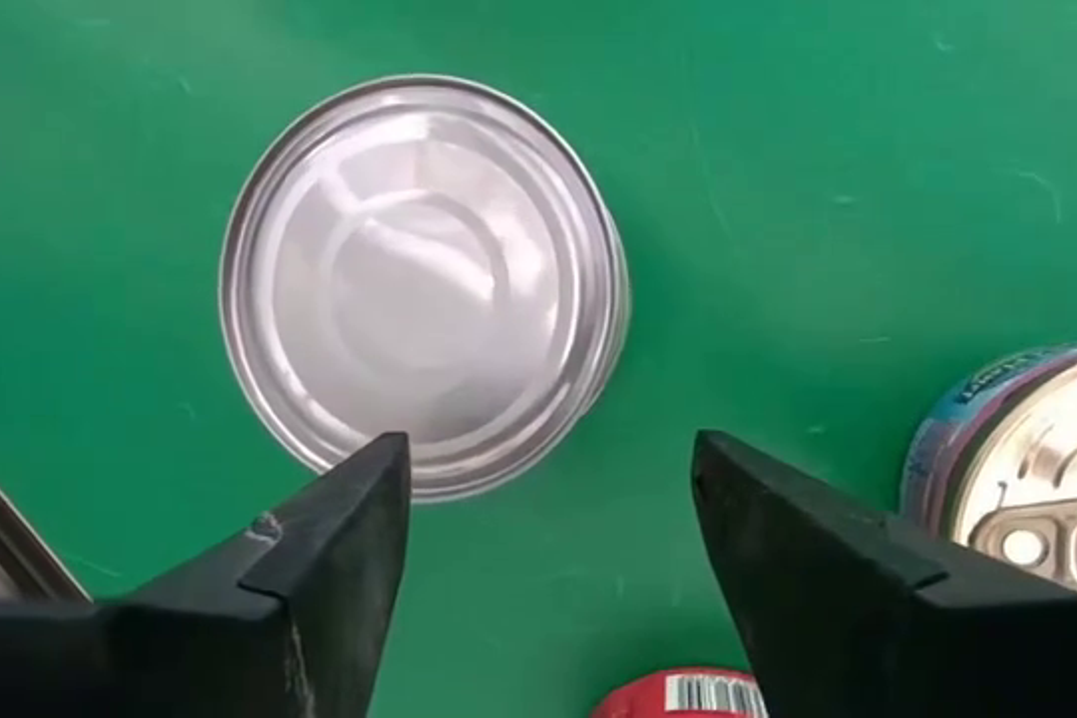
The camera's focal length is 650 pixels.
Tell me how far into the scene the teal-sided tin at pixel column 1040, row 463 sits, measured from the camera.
0.121 m
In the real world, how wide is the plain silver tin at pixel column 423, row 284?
0.084 m
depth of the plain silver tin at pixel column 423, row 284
0.127 m
